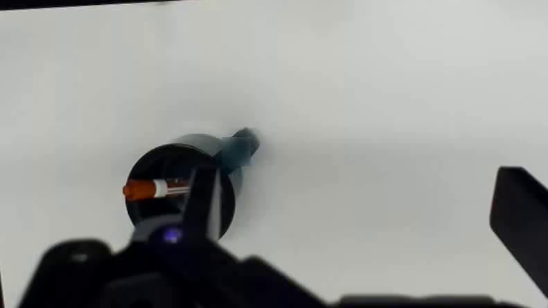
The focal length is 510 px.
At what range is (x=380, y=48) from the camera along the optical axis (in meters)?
0.517

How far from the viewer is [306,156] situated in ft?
1.787

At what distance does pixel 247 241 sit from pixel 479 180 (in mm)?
255

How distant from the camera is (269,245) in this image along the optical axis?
1.862 ft

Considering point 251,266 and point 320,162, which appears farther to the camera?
point 320,162

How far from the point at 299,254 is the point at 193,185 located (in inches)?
17.30

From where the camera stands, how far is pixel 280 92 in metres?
0.532

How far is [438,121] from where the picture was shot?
20.79 inches

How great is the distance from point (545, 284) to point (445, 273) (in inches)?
17.75

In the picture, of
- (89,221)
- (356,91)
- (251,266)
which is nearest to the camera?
(251,266)

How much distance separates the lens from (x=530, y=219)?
140mm

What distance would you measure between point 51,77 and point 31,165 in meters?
0.103

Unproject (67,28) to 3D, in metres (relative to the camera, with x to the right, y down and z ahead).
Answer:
(-0.221, -0.135, 0.532)

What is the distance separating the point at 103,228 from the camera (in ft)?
1.887

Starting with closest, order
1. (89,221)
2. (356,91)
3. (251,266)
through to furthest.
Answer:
(251,266)
(356,91)
(89,221)

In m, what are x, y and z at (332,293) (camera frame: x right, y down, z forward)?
(0.064, 0.154, 0.574)

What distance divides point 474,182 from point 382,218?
101 mm

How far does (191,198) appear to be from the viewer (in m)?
0.135

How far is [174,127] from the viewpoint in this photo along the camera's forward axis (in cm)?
54.7

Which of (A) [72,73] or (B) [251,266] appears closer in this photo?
(B) [251,266]

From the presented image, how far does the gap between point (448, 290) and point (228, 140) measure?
0.965ft

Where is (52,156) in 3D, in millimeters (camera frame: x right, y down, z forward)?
(-248, 3, 561)
